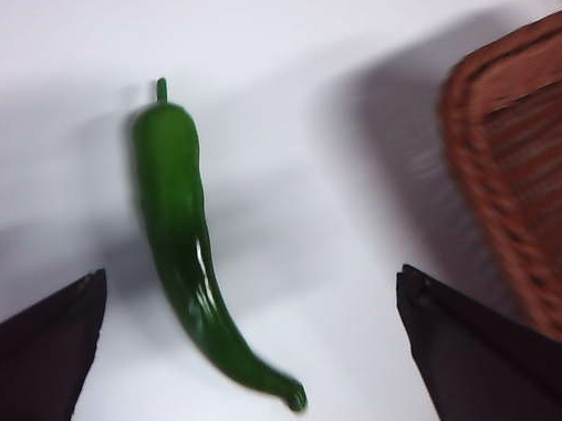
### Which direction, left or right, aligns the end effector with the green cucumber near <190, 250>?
Left, as far as I can tell.

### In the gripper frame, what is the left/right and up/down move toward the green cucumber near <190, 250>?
It's 1.1 in to the left and 1.6 in down in the gripper's frame.

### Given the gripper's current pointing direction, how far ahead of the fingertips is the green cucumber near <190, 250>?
Around 3.7 in to go.

